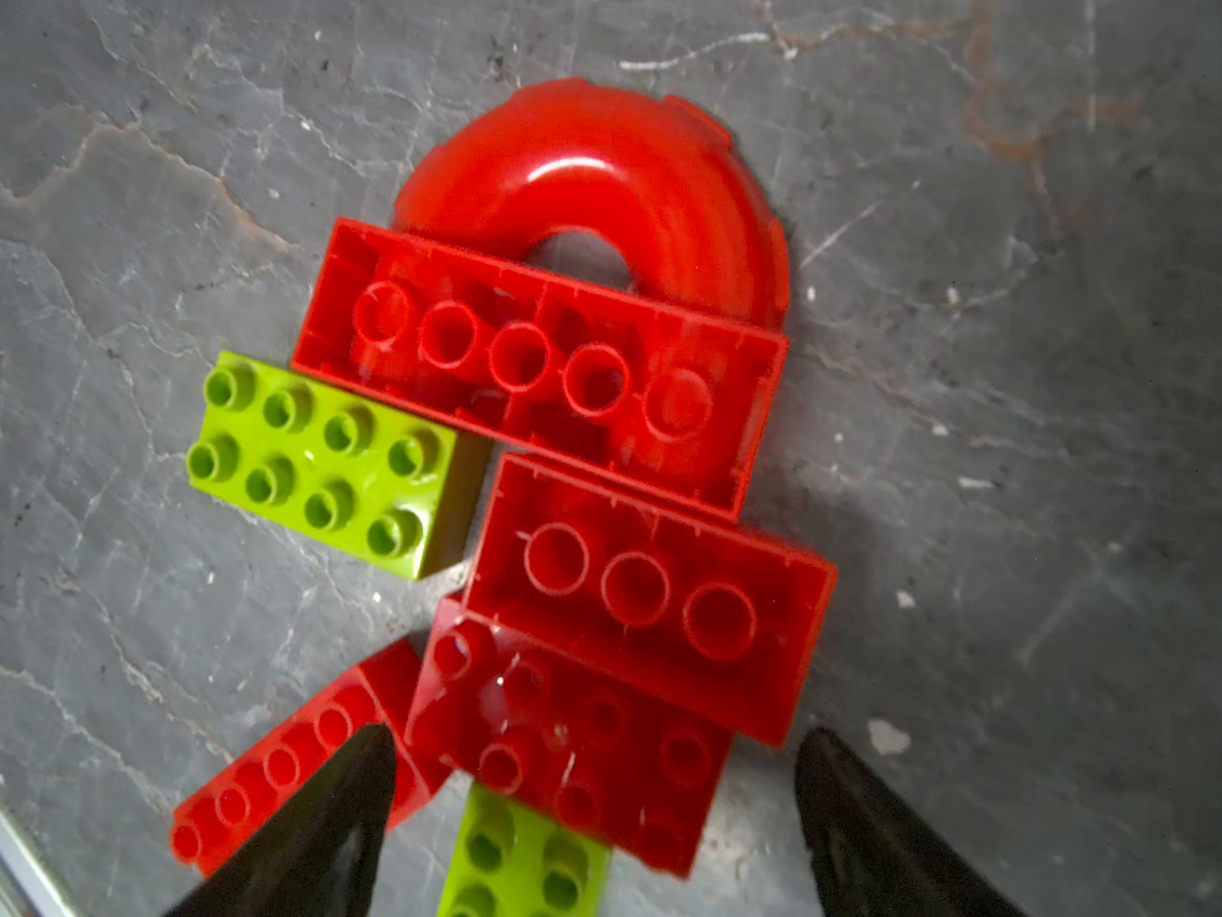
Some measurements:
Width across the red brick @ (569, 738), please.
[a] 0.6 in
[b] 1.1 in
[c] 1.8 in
b
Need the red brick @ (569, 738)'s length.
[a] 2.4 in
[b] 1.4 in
a
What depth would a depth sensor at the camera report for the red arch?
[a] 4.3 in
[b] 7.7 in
a
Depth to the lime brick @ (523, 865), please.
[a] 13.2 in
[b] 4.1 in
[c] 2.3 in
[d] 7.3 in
b
